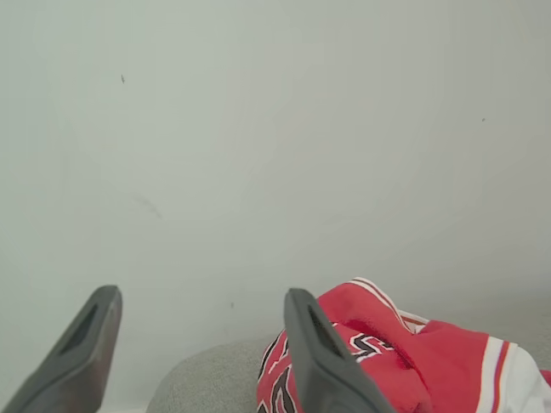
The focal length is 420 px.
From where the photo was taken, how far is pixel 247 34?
567mm

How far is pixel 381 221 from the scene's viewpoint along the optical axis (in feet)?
2.32

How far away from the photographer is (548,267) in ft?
2.80

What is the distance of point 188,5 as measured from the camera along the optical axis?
53.4 cm

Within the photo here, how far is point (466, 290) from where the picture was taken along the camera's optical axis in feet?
2.65

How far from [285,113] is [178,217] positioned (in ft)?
0.68

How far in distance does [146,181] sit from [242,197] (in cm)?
14.0

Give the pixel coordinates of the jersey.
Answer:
(413, 386)

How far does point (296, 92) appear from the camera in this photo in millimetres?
607

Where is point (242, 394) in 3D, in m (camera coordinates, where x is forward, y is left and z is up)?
(0.319, 0.026, -0.152)

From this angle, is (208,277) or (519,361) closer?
(519,361)

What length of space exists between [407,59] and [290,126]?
0.19 metres

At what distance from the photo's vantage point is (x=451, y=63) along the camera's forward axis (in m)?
0.67

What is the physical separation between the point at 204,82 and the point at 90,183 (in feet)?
0.66

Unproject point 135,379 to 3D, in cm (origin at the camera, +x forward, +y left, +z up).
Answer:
(62.4, 22.9, -28.2)

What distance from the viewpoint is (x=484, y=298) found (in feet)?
2.69

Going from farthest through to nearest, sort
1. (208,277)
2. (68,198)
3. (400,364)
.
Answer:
(208,277), (68,198), (400,364)

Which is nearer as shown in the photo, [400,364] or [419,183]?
[400,364]
